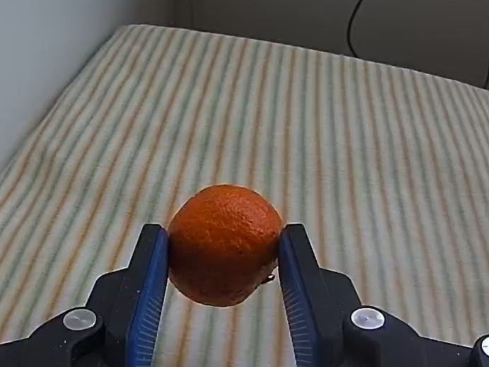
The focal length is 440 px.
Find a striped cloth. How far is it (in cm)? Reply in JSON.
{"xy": [470, 211], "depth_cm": 21.2}
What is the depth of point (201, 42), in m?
0.324
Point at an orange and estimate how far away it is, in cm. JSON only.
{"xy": [226, 231], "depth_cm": 11.4}
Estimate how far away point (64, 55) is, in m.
0.278
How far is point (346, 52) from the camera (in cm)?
52.4
